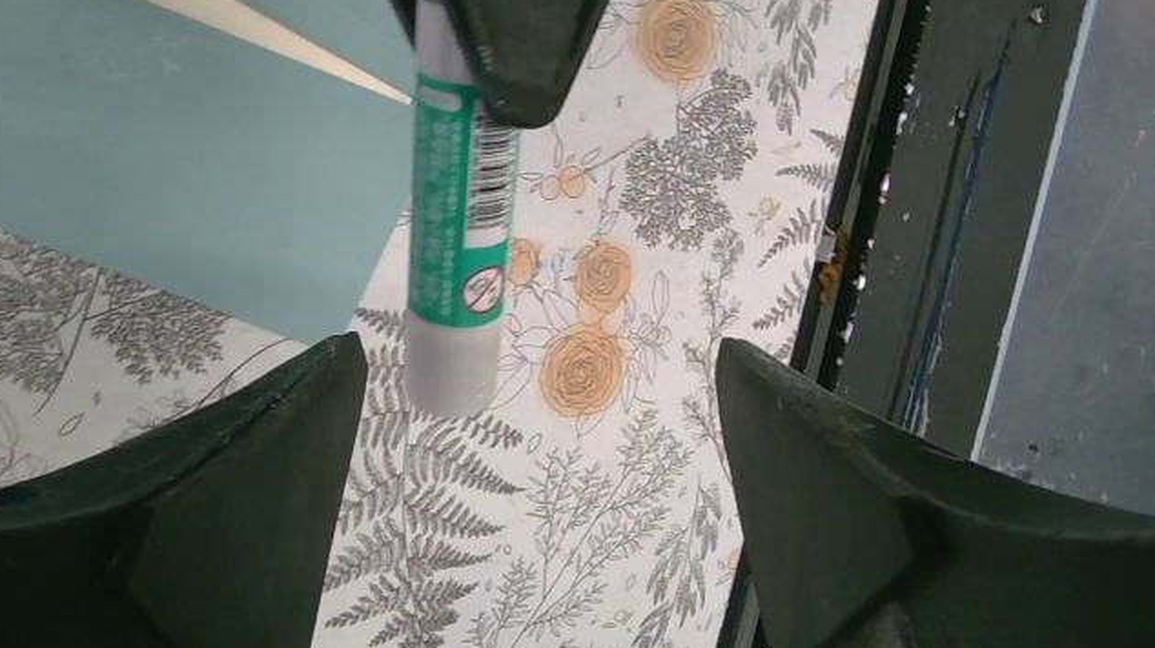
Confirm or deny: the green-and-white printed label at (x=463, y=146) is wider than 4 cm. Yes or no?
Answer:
No
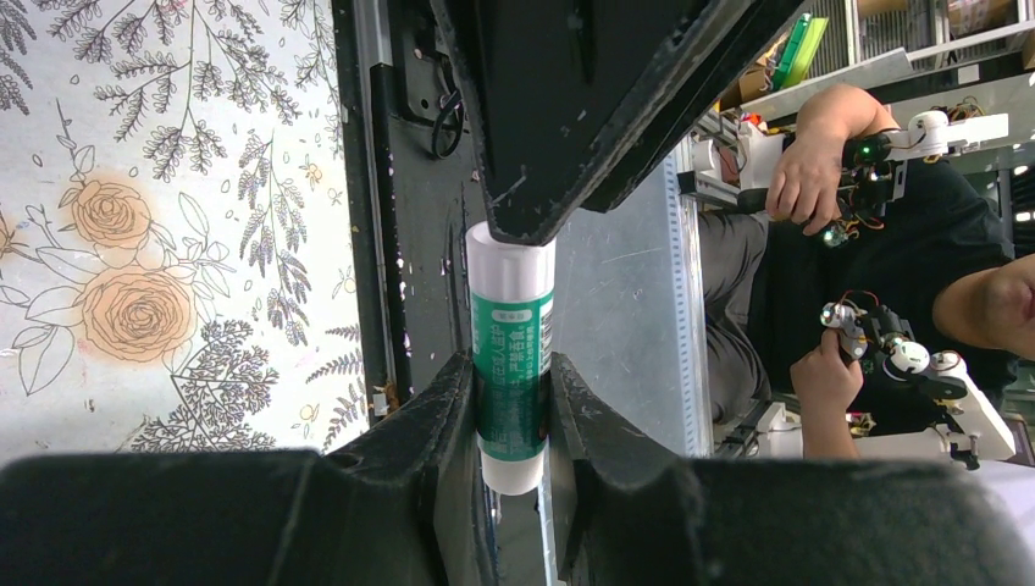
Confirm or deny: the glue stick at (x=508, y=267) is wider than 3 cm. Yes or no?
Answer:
No
